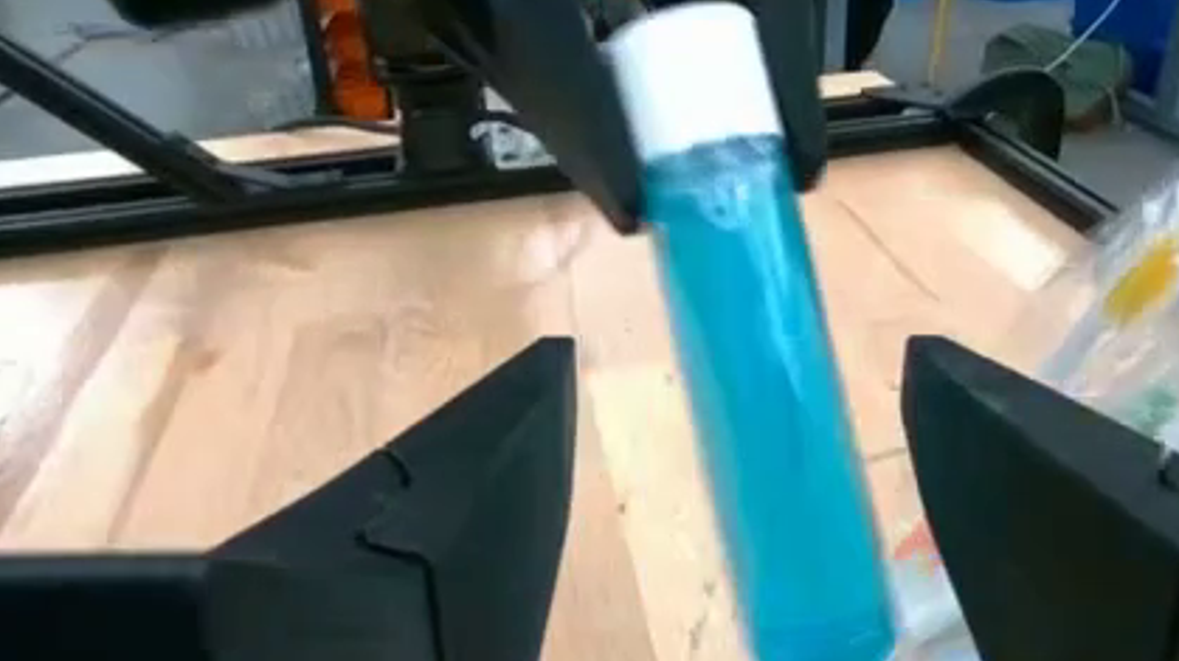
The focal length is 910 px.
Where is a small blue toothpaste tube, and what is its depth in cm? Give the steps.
Position in the image: (763, 406)
Edge pixels: (683, 365), (828, 330)
Span in pixels = √((828 − 683)² + (365 − 330)²) = 149 px
Physical span ≈ 2.0 cm
Depth = focal length × physical span / span in pixels = 910 × 2.0 / 149 = 12.2 cm
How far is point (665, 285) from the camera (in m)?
0.122
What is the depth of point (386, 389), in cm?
41.7
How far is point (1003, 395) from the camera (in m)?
0.086
